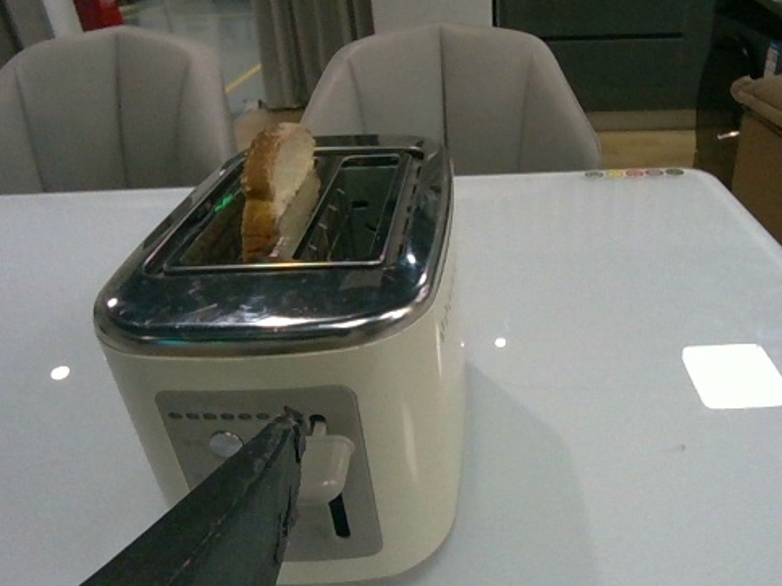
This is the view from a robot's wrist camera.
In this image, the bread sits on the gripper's left.
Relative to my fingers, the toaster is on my left.
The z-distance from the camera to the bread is 33.8 cm.
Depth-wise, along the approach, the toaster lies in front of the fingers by 13.1 cm.
